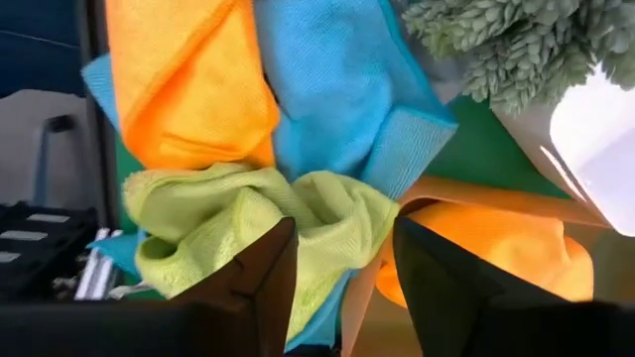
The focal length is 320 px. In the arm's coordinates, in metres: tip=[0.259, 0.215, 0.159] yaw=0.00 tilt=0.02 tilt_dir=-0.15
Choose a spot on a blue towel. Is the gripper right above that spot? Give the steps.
Blue towel: at (337, 89)
Going straight down, the gripper lands at: (329, 142)
Gap right in the picture ≈ 0.004 m
Gap up in the picture ≈ 0.037 m
Picture right, in the arm's axes = (cos(yaw), sin(yaw)) = (cos(0.00), sin(0.00)) = (1.000, 0.000)
Picture up, in the arm's axes = (-sin(yaw), cos(yaw)) = (0.000, 1.000)
Move = gap right * picture right + gap up * picture up = 0.004 * (1.000, 0.000) + 0.037 * (0.000, 1.000) = (0.004, 0.037) m
Target = tip + move = (0.259, 0.215) + (0.004, 0.037) = (0.263, 0.252) m
Distance to move = sqrt(0.004^2 + 0.037^2) = 0.037 m
Lined up (within 0.02 m)? 0.037 >= 0.02, so no
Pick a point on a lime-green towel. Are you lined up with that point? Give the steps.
Lime-green towel: at (248, 223)
Going straight down, the gripper lands at: (329, 142)
Gap right in the picture ≈ -0.054 m
Gap up in the picture ≈ -0.046 m
Picture right, in the arm's axes = (cos(yaw), sin(yaw)) = (cos(0.00), sin(0.00)) = (1.000, 0.000)
Picture up, in the arm's axes = (-sin(yaw), cos(yaw)) = (0.000, 1.000)
Move = gap right * picture right + gap up * picture up = -0.054 * (1.000, 0.000) + (-0.046) * (0.000, 1.000) = (-0.054, -0.046) m
Target = tip + move = (0.259, 0.215) + (-0.054, -0.046) = (0.205, 0.169) m
Distance to move = sqrt((-0.054)^2 + (-0.046)^2) = 0.071 m
Lined up (within 0.02 m)? 0.071 >= 0.02, so no
